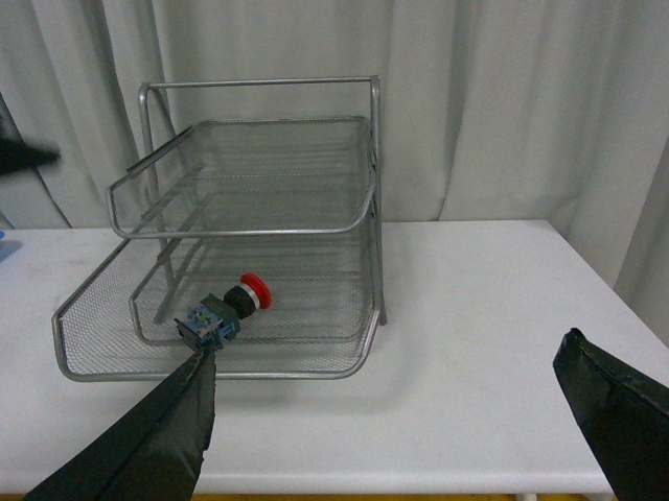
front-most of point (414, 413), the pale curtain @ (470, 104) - Point (414, 413)
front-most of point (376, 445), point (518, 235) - Point (376, 445)
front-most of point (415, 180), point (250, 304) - Point (250, 304)
